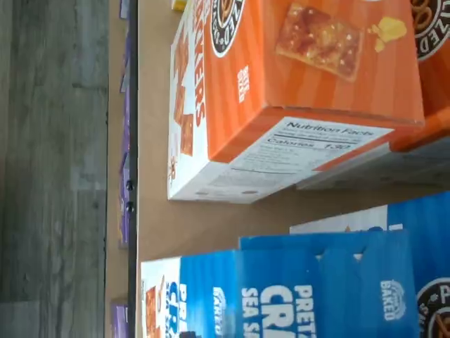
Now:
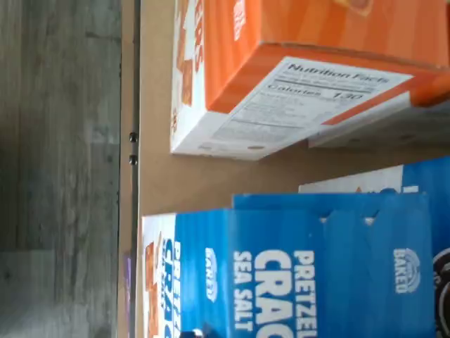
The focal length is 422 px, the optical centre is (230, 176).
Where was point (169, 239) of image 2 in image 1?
[173, 282]
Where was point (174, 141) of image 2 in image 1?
[172, 188]
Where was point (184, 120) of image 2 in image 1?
[183, 169]
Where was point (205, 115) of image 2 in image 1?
[207, 164]
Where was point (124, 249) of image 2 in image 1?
[110, 296]
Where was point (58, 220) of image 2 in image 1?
[43, 270]
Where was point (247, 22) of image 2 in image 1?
[252, 88]
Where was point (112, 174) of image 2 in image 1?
[99, 221]
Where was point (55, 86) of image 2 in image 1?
[41, 136]
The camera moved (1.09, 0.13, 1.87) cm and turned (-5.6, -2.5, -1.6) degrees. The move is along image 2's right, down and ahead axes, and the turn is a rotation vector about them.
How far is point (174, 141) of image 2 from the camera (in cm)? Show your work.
In image 1: (172, 188)
Lens distortion: small
Corrected for the turn = (172, 188) rotated by (5.6, 2.5, 1.6) degrees = (191, 145)
Parallax in x = 191 - 174 = 17 px
Pixels from centre = 191 - 230 = -39 px
Depth = (focal length · move right - pixels from centre · move ahead) / parallax = (422 · 1.09 - (-39) · 1.87) / 17 = (459.98 - (-72.93)) / 17 = 532.91 / 17 = 31.3 cm
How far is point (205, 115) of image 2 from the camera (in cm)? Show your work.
In image 1: (207, 164)
Lens distortion: small
Corrected for the turn = (207, 164) rotated by (5.6, 2.5, 1.6) degrees = (226, 122)
Parallax in x = 226 - 205 = 21 px
Pixels from centre = 226 - 230 = -4 px
Depth = (focal length · move right - pixels from centre · move ahead) / parallax = (422 · 1.09 - (-4) · 1.87) / 21 = (459.98 - (-7.48)) / 21 = 467.46 / 21 = 22.3 cm
